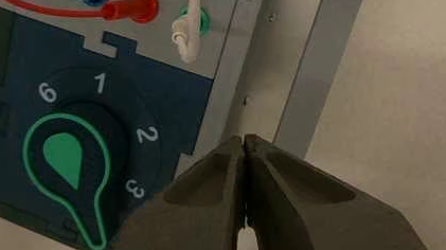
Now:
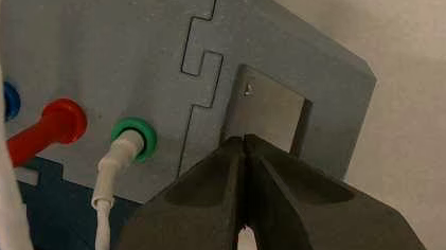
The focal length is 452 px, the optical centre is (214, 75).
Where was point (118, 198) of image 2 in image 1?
[175, 69]
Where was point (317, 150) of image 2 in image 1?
[324, 30]
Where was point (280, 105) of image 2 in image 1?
[296, 34]
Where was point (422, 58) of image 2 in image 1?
[411, 1]
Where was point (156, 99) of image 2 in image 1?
out of view
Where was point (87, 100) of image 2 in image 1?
out of view
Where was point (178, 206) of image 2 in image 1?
on the gripper
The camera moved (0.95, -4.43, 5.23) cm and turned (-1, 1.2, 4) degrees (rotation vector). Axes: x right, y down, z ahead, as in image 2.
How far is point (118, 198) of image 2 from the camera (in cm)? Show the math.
Same point in image 1: (175, 69)
Lens distortion: small
With the camera's turn undone = (175, 69) rotated by (1, -1.2, -4) degrees = (165, 64)
Disparity in y = 64 - 198 = -134 px
Pixels from centre = 64 - 75 = -11 px
Depth = (focal length * move down - pixels from centre * move ahead) / disparity = (452 * (-4.43) - (-11) * 5.23) / (-134) = (-2002.36 - (-57.53)) / (-134) = -1944.83 / (-134) = 14.5 cm
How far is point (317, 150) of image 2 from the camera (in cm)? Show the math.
Same point in image 1: (324, 30)
Lens distortion: small
With the camera's turn undone = (324, 30) rotated by (1, -1.2, -4) degrees = (311, 15)
Disparity in y = 15 - 150 = -135 px
Pixels from centre = 15 - 75 = -60 px
Depth = (focal length * move down - pixels from centre * move ahead) / disparity = (452 * (-4.43) - (-60) * 5.23) / (-135) = (-2002.36 - (-313.8)) / (-135) = -1688.56 / (-135) = 12.5 cm
